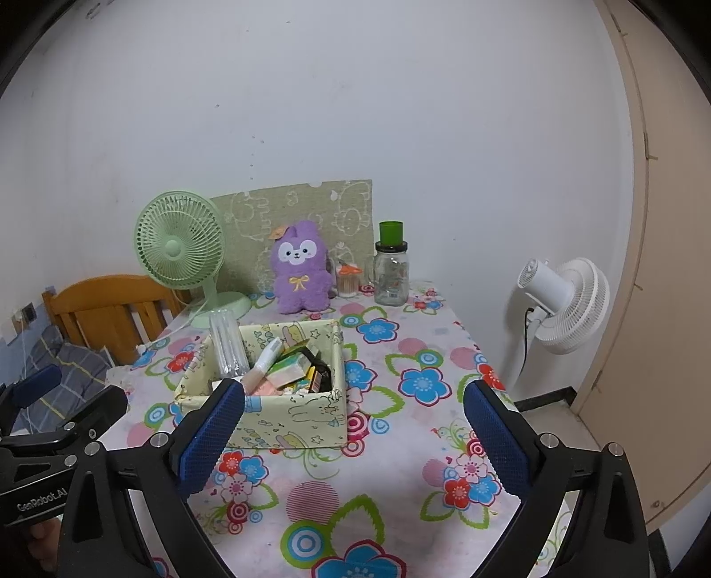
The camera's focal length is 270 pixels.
Q1. How far does the camera sit from the purple plush at x=302, y=283?
A1. 59.9 centimeters

Q2. Could you tell me the width of the purple plush at x=302, y=283?
A2. 12.7 centimeters

Q3. How far off is the box at x=297, y=420 from whoever took this picture?
A3. 26.7 centimeters

